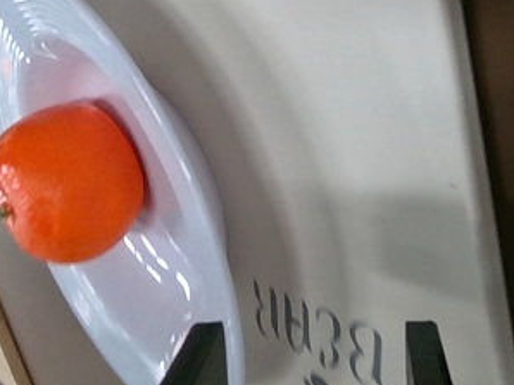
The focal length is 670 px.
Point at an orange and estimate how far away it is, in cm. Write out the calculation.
Pixel: (64, 168)
Edges: (29, 117), (108, 248)
Apparent size = √((108 − 29)² + (248 − 117)²) = 153 px
Real size ≈ 7.0 cm
Depth = focal length × real size / apparent size = 670 × 7.0 / 153 = 30.7 cm
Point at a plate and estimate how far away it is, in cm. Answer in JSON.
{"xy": [137, 297], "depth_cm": 38.2}
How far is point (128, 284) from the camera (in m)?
0.386
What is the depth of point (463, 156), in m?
0.174
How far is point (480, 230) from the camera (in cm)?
17.8
